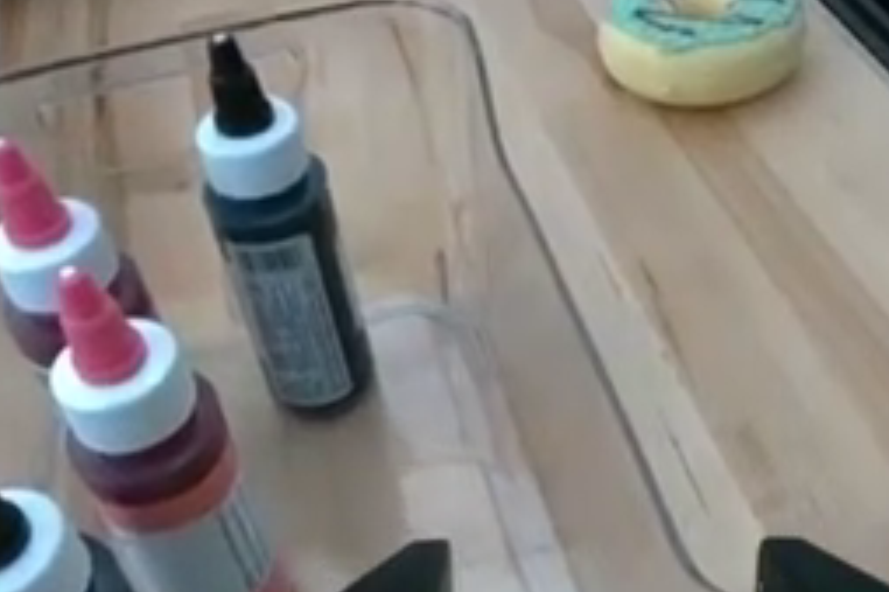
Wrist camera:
Could a parallel gripper set to 43 mm close around the bottle at (x=271, y=208)?
Answer:
yes
How much distance separates the camera from the donut at (x=705, y=15)? Use millimetres.
Answer:
450
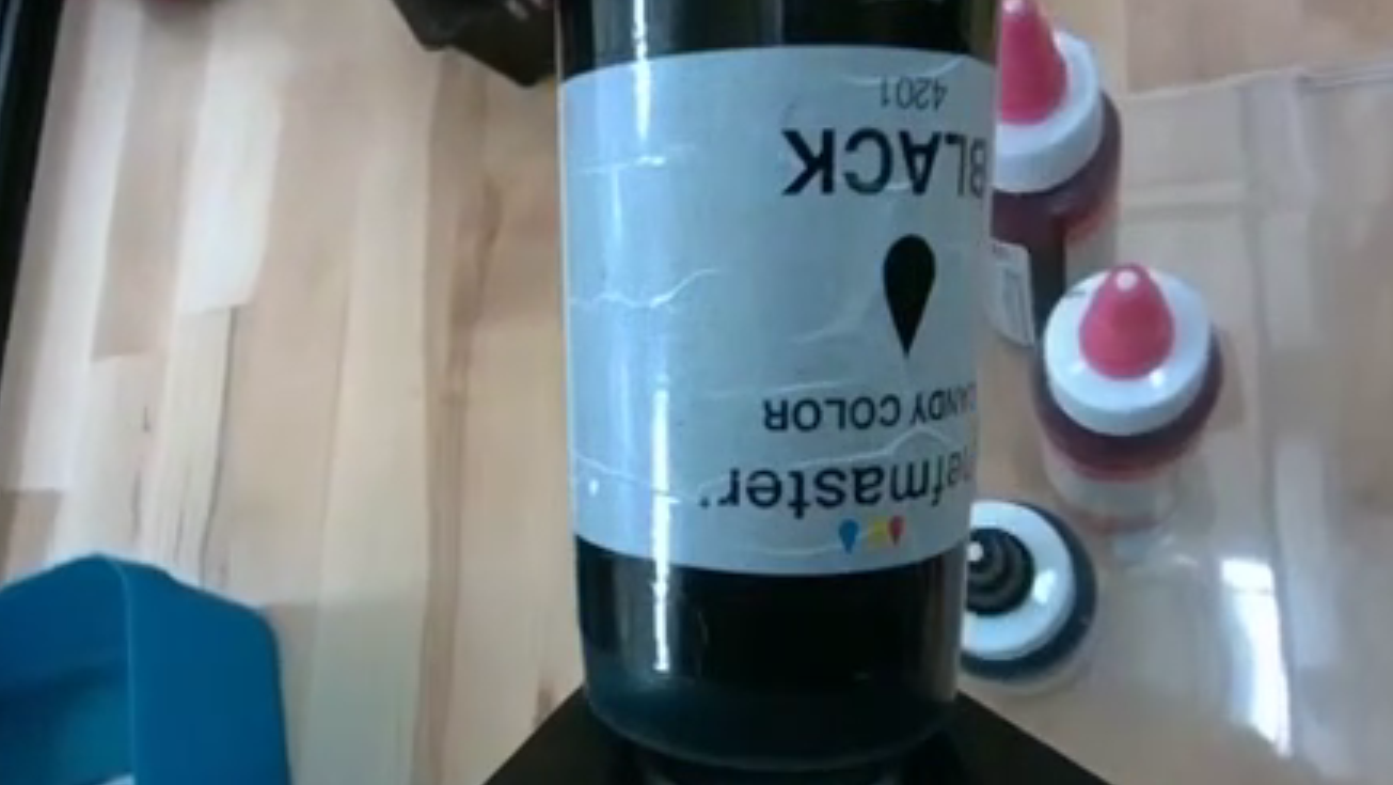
Could a parallel gripper set to 10 mm close around the white cap at (x=1128, y=328)?
Answer:
no
How much distance separates the camera from the black food-colour bottle? Use millimetres.
Answer:
68
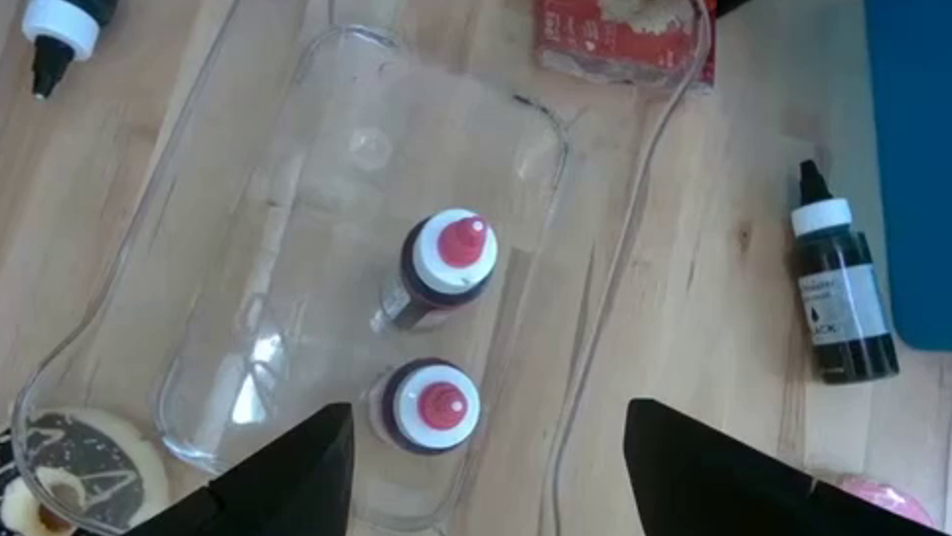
How much distance separates the camera from the donut at (x=99, y=467)? Use millimetres.
Answer:
252
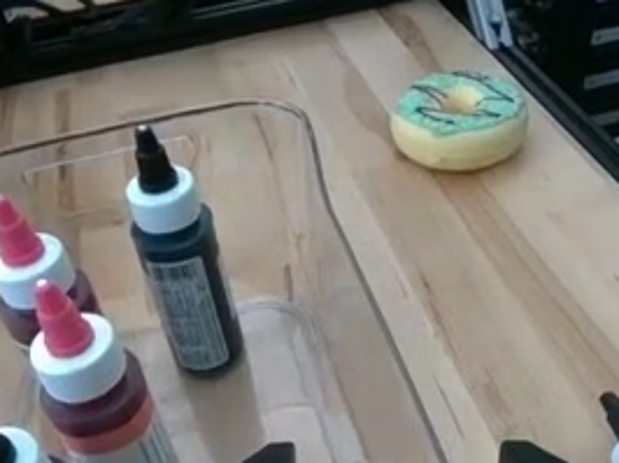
How much distance separates the camera from the doughnut at (x=459, y=122)? Use millimetres.
Answer:
440
